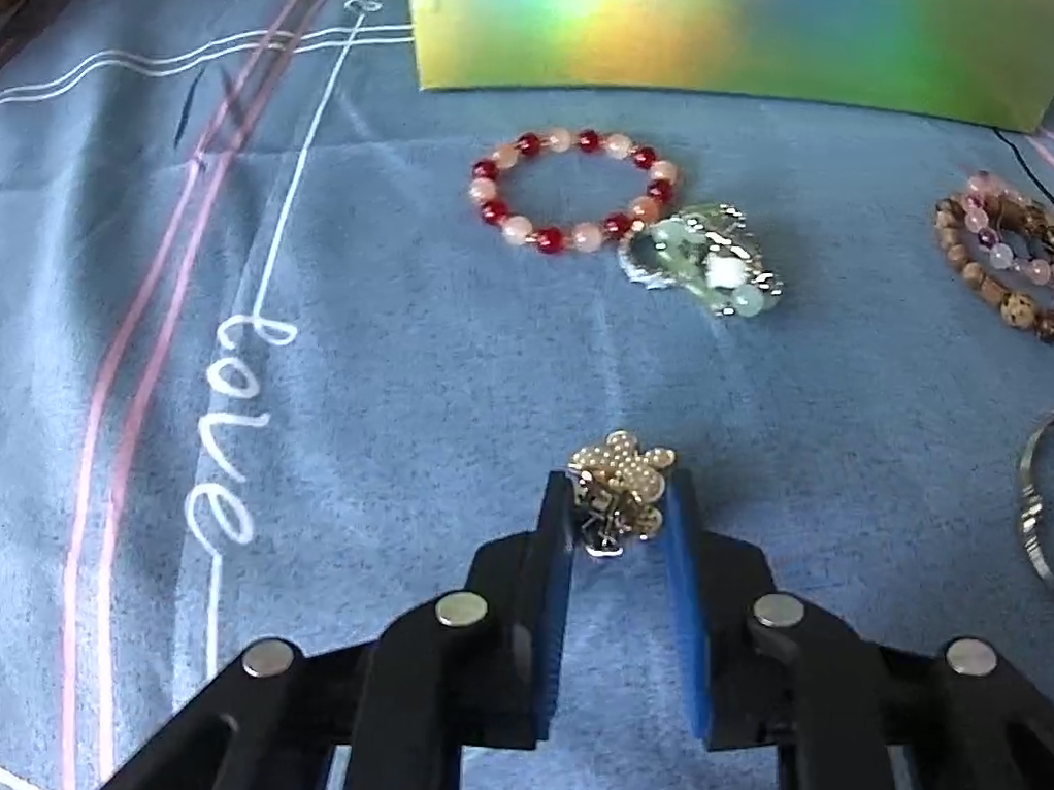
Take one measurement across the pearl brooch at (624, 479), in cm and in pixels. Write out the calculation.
Real span: about 2.3 cm
Edges: (613, 432), (638, 539)
Apparent span = sqrt((638 - 613)^2 + (539 - 432)^2) = 110 px
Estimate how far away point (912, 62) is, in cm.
21.6
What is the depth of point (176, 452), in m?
0.127
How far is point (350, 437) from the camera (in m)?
0.137
